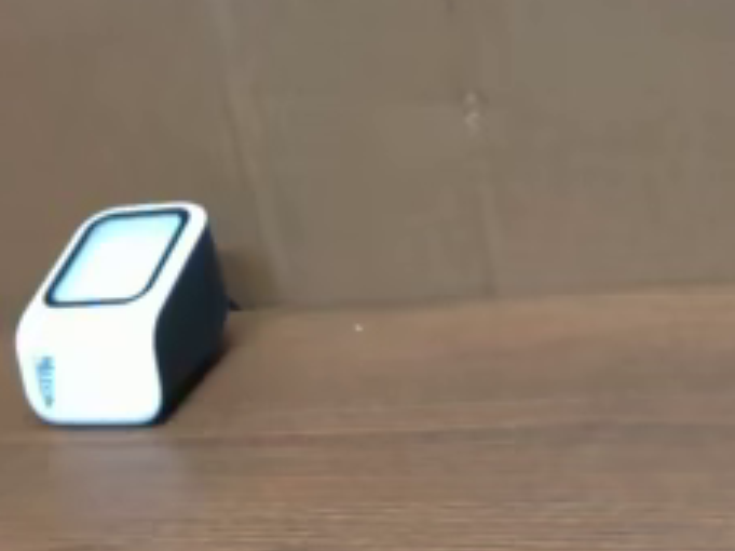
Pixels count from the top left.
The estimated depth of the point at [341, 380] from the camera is 0.586 m.
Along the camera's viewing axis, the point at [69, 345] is 0.576 m out.
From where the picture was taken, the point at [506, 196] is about 0.629 m away.
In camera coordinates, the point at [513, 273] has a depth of 0.648 m.
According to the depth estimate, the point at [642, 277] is 0.622 m from the camera.
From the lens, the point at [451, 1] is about 0.595 m away.
